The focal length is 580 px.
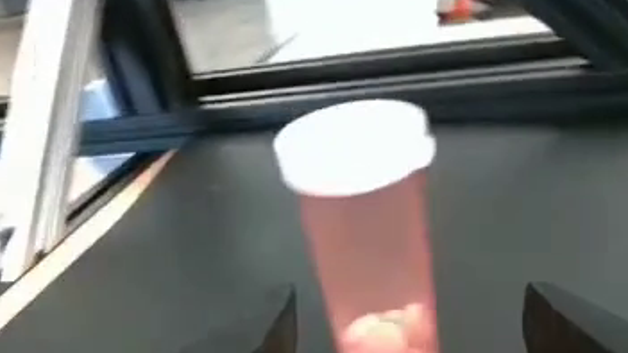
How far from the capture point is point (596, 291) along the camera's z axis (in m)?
0.14

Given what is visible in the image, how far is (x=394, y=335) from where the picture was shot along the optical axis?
113 mm

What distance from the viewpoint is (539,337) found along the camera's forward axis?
0.09 meters

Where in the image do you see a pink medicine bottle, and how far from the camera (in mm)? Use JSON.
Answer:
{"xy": [369, 264], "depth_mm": 105}

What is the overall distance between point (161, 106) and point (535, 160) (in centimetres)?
18.3

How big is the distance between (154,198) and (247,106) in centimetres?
6.7

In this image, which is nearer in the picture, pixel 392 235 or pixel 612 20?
pixel 392 235

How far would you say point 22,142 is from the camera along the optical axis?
0.23m

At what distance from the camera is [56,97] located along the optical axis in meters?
0.24

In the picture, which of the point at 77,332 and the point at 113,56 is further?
the point at 113,56

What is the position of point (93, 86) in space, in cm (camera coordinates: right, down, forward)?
(-10.8, -4.4, 29.6)

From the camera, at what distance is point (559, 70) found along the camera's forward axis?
0.23 m

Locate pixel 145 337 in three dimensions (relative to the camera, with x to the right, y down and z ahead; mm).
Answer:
(-47, 46, 165)

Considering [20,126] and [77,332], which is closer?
[77,332]

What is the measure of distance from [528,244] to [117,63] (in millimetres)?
214

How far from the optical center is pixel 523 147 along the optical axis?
0.22 metres

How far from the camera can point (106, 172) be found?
0.29 meters

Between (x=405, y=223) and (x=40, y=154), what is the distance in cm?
17.9
